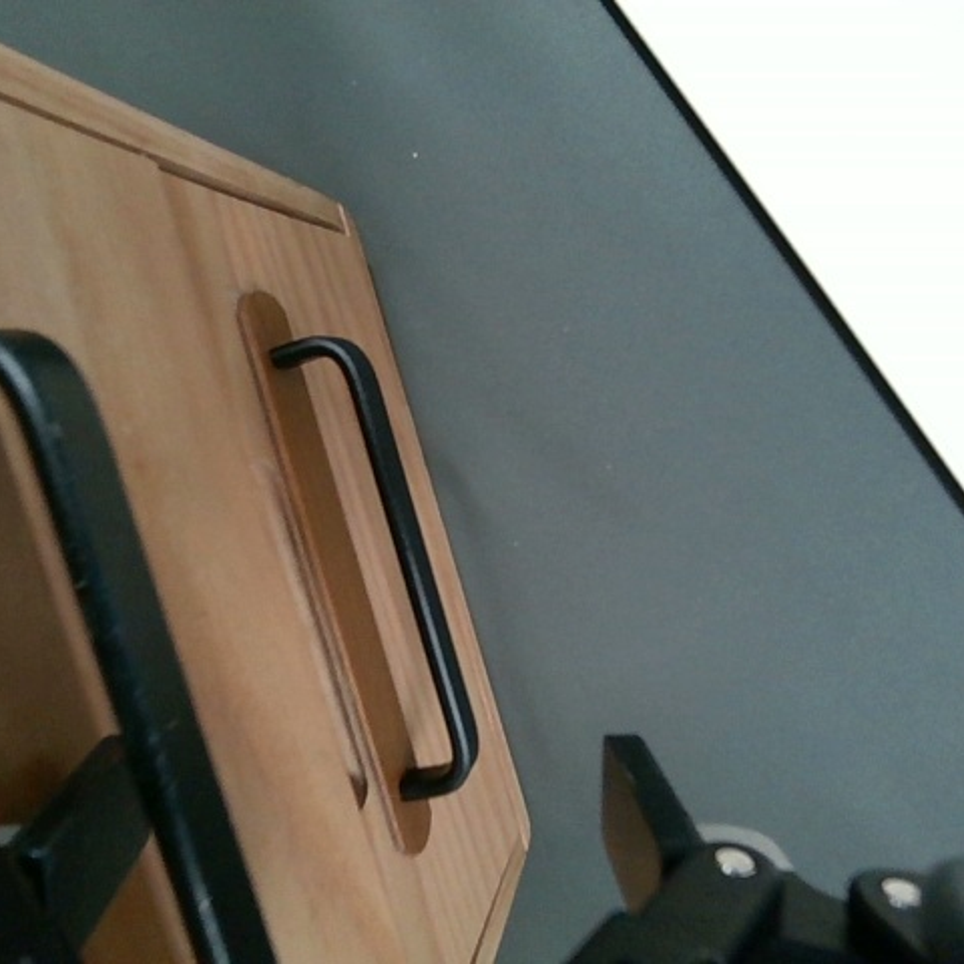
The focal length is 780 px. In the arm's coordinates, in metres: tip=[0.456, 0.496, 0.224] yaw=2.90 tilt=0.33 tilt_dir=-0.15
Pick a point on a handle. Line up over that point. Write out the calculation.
Handle: at (426, 782)
Where the gripper would land: (556, 512)
Offset right in the image ≈ -0.025 m
Offset up in the image ≈ -0.073 m
Image right, in the arm's axes = (cos(yaw), sin(yaw)) = (cos(2.90), sin(2.90)) = (-0.971, 0.239)
Image up, in the arm's axes = (-sin(yaw), cos(yaw)) = (-0.239, -0.971)
Move = offset right × image right + offset up × image up = -0.025 × (-0.971, 0.239) + (-0.073) × (-0.239, -0.971) = (0.042, 0.065) m
Goal = tip + move = (0.456, 0.496) + (0.042, 0.065) = (0.498, 0.561) m
Length of the move = √(0.042² + 0.065²) = 0.077 m
Already lined up (within 0.02 m)? 0.077 ≥ 0.02, so no
